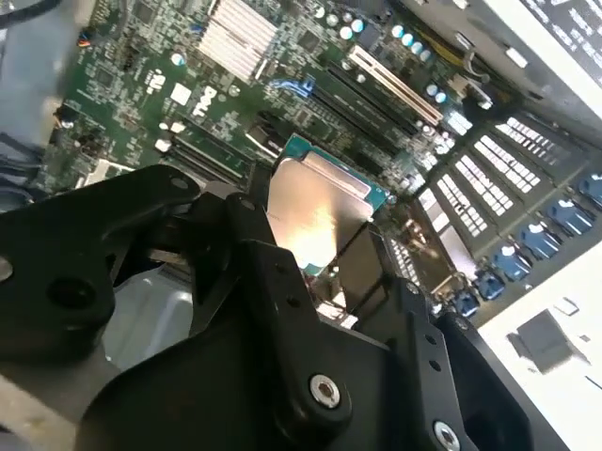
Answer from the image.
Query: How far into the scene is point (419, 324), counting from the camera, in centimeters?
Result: ~9.3 centimetres.
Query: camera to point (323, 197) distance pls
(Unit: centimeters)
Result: ~14.2 centimetres.
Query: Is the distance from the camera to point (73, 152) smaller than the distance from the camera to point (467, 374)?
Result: No.
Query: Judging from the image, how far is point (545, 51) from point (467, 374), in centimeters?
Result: ~12.3 centimetres.
